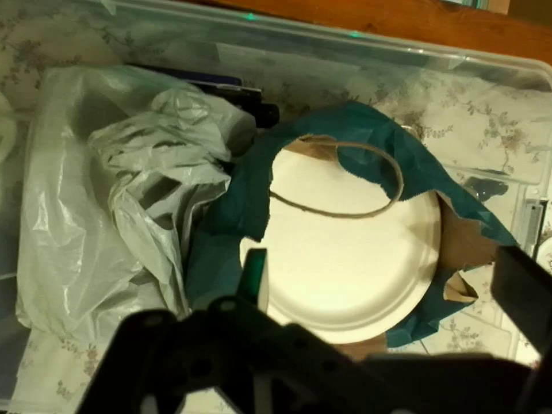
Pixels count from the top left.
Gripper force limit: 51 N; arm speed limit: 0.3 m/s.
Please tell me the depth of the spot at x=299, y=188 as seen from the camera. That's 47.7 centimeters.
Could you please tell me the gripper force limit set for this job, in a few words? 51 N
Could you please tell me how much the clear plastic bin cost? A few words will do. Can't tell from the photo.
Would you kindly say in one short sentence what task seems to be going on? A gripper seems to be reaching for items in a clear plastic bin.
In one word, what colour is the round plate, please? White
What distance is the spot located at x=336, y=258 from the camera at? Roughly 48.7 centimeters from the viewpoint.
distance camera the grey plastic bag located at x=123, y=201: Roughly 38.3 centimeters.
